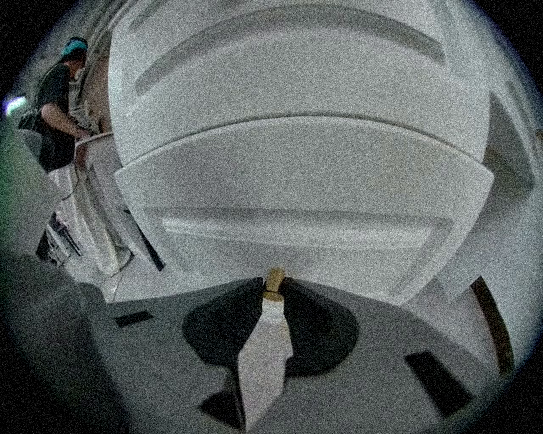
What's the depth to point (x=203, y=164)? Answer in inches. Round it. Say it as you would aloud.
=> three inches
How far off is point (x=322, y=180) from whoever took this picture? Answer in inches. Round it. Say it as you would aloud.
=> three inches
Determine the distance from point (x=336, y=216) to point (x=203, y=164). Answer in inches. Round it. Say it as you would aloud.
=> four inches
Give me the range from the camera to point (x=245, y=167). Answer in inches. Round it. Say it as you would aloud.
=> three inches
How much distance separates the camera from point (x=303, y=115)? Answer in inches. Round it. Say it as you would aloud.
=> two inches
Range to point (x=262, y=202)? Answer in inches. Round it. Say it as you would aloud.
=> four inches
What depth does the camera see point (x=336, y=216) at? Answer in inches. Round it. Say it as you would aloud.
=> three inches
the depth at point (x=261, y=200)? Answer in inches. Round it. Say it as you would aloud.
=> three inches
